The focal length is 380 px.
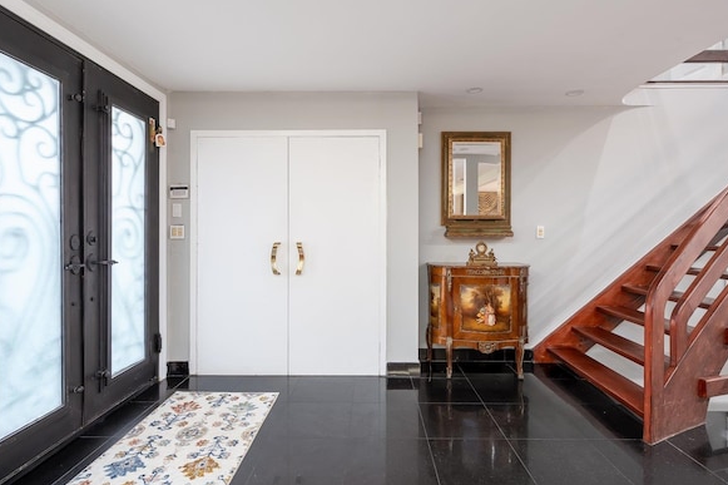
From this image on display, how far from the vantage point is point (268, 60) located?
265 cm

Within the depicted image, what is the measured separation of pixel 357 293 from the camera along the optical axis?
3.24 metres

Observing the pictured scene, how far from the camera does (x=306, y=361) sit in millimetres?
3258

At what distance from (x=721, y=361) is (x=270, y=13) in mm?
3372

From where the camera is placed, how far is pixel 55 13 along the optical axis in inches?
84.4

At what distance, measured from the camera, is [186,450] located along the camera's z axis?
2.14 meters

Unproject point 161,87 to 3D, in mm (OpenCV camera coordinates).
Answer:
(-1675, -1286, 3177)

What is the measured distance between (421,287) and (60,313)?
2.67m

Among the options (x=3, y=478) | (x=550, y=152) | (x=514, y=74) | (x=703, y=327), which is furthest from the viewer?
(x=550, y=152)

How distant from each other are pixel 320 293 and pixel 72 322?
5.44 ft

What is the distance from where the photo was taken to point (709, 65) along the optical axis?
3.67m

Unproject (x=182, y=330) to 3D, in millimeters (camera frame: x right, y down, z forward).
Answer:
(-1553, 751, 3291)

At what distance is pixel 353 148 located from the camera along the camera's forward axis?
323cm

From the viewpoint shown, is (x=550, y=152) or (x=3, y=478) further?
(x=550, y=152)

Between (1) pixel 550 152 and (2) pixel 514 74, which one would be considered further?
(1) pixel 550 152

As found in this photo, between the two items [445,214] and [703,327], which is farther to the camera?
[445,214]

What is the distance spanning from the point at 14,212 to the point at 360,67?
7.19 ft

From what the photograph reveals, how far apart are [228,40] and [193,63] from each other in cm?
49

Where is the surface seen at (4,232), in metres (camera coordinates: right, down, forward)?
(-1.73, -0.05, 1.87)

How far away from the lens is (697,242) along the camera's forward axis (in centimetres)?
233

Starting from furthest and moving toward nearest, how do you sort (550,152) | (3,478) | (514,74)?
1. (550,152)
2. (514,74)
3. (3,478)

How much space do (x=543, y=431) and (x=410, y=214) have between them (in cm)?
183

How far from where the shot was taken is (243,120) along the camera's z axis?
3258 mm
